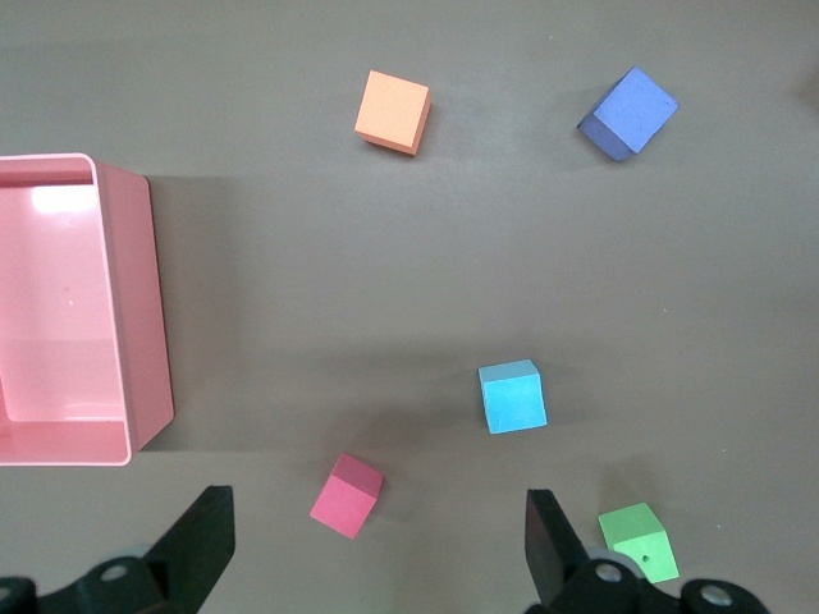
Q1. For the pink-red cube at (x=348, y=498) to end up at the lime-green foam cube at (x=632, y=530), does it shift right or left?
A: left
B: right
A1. B

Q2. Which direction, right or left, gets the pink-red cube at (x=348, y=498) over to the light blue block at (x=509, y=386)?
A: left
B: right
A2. B

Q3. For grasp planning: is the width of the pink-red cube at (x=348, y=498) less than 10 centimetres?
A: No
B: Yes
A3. B

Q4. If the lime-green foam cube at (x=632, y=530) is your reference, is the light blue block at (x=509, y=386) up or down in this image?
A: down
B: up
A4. B

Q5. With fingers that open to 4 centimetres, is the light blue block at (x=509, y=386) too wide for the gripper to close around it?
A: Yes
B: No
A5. A

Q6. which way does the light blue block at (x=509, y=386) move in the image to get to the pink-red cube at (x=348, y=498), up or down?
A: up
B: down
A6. B

